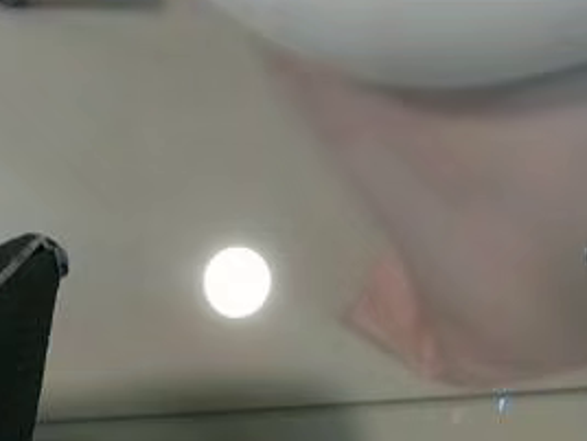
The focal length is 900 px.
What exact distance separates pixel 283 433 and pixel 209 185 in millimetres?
224

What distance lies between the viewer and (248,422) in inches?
31.19

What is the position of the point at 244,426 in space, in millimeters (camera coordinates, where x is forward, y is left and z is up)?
(794, 43, -179)

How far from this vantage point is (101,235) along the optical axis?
0.817 metres

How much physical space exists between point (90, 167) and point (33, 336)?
28.89 inches

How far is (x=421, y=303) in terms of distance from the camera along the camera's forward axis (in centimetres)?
75.5

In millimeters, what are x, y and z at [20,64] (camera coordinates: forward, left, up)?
(827, 254, 145)

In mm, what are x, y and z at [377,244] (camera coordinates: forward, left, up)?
(763, -71, -20)

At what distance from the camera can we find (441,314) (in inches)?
29.56

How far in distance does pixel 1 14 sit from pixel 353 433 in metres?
0.497

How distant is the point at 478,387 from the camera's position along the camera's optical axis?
74.2 centimetres

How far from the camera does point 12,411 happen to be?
0.316 feet

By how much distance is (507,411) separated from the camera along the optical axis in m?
0.737

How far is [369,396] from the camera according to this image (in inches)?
29.87

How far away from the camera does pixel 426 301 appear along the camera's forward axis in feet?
2.476
